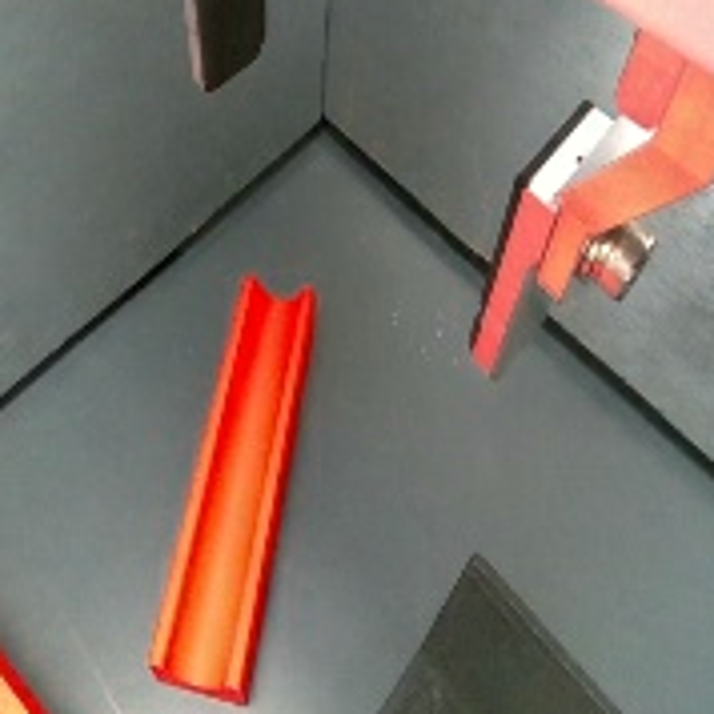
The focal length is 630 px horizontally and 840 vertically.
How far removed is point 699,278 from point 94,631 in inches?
12.00

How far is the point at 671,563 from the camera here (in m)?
0.300

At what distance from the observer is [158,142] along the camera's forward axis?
1.110 feet

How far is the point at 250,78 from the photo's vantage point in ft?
1.208

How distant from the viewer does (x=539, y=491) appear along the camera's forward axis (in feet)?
1.019

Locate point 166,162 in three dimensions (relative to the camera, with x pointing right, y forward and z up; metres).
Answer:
(-0.107, 0.342, 0.082)

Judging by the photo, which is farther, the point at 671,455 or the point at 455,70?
the point at 455,70

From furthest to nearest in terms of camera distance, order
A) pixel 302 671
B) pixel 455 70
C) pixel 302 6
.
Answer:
pixel 302 6
pixel 455 70
pixel 302 671

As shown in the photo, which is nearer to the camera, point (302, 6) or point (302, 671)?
point (302, 671)

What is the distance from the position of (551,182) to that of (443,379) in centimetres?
21.7

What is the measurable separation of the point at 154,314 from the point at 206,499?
0.101 metres

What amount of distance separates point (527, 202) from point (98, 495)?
0.799ft

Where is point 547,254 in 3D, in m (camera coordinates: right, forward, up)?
(0.037, 0.125, 0.015)

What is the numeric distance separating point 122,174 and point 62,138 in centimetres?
3.3

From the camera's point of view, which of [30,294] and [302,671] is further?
[30,294]

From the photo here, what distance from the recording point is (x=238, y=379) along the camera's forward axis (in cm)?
30.7

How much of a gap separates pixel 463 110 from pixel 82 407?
0.241 m

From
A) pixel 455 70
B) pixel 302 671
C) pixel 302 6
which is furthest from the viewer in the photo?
pixel 302 6

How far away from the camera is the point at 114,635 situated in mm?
268

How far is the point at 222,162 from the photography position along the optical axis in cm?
36.2

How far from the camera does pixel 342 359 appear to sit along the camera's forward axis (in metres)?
0.335

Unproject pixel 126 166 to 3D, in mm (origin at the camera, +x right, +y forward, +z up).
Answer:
(-126, 329, 78)

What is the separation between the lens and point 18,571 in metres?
0.276
